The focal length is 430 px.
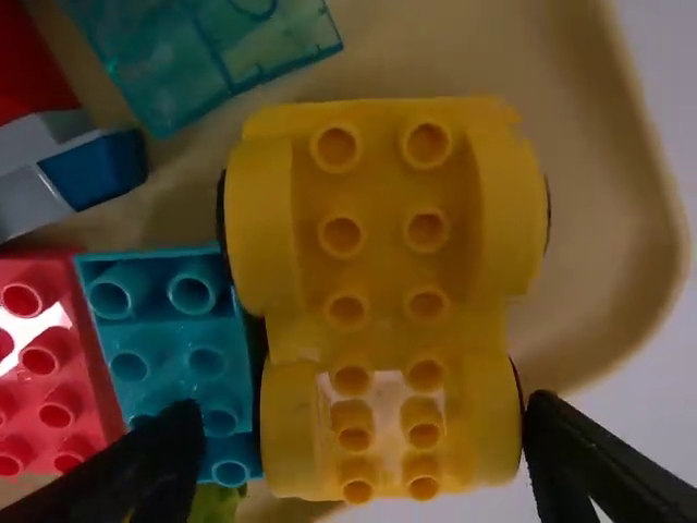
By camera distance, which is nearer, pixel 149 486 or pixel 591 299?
pixel 149 486

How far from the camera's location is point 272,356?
3.30 inches

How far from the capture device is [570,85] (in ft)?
0.303

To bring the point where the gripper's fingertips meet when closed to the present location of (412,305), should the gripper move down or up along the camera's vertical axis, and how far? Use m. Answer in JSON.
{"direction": "up", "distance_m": 0.027}

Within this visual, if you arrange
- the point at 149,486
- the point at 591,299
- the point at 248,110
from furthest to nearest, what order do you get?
1. the point at 591,299
2. the point at 248,110
3. the point at 149,486

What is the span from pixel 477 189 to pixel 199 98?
5.1cm

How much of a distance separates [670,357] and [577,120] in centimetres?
8.2

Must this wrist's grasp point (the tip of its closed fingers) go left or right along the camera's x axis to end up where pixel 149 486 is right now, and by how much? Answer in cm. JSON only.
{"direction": "left", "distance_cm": 3.6}

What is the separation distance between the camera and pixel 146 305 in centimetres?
9.1

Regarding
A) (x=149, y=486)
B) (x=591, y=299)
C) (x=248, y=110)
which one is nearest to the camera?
(x=149, y=486)

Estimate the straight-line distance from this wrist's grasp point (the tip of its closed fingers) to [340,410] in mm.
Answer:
11

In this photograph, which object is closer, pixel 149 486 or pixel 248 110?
pixel 149 486

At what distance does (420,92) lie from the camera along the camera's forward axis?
0.092 m

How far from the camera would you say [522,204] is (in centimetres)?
6.9

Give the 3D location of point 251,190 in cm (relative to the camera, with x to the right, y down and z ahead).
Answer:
(-1.8, -1.2, 7.0)

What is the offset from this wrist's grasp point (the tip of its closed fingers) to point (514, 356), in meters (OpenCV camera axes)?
(0.043, -0.009, 0.024)

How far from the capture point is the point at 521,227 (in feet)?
0.228

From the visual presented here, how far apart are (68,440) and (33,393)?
0.052 feet

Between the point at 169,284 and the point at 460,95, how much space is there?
0.243ft

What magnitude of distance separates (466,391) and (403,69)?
2.69 inches

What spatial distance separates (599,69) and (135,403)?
126mm

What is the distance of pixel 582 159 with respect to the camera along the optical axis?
99 mm

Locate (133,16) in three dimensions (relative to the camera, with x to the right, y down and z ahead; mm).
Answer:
(-38, -42, 72)

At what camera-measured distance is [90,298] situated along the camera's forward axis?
3.42 inches

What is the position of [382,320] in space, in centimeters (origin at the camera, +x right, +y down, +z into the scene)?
(0.5, 1.0, 8.0)

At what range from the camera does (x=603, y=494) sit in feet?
0.208
